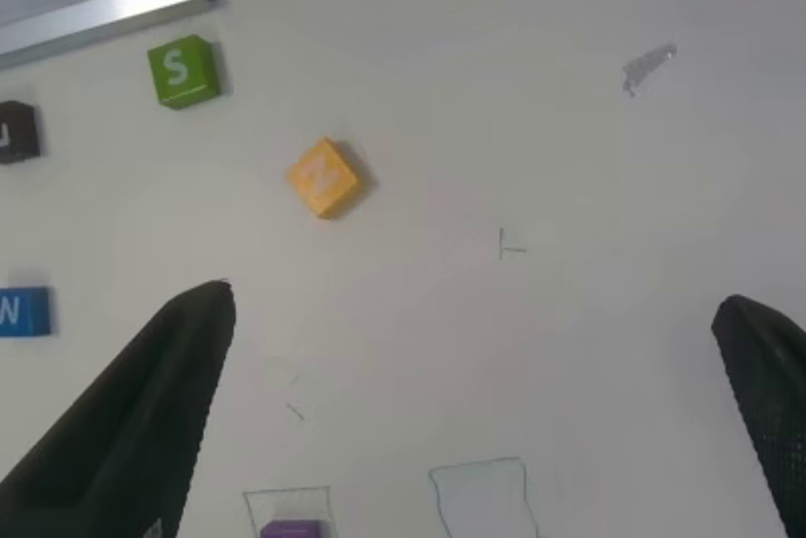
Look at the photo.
- will need to grip the green square, how wide is it
Roughly is fine.
- around 0.03 meters
- Range to the green square? Roughly is fine.
- around 0.34 meters
